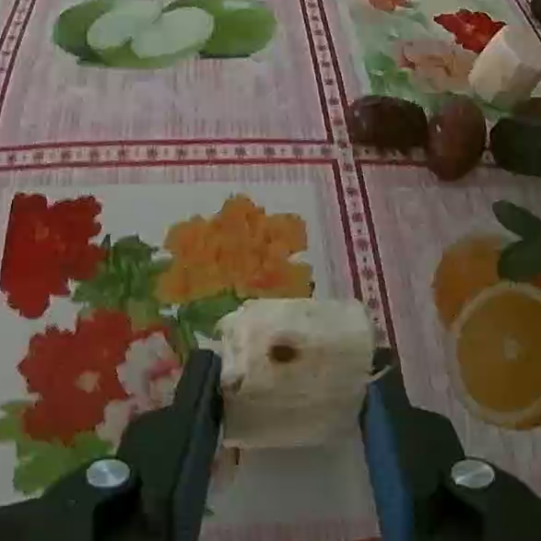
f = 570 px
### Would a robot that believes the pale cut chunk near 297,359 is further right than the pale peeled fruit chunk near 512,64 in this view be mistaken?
Yes

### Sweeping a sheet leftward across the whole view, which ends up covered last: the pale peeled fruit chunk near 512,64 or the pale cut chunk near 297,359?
The pale cut chunk

